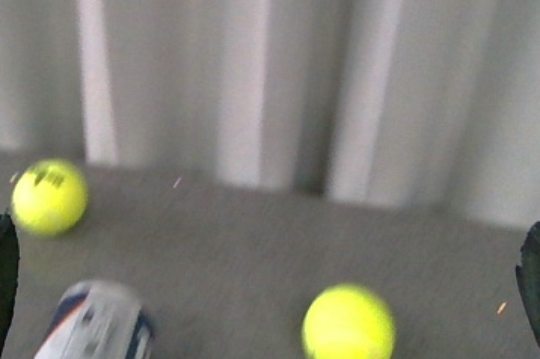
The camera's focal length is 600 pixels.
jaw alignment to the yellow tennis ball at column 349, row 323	right: 9.3 cm, then down: 29.2 cm
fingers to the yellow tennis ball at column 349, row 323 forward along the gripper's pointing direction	22.3 cm
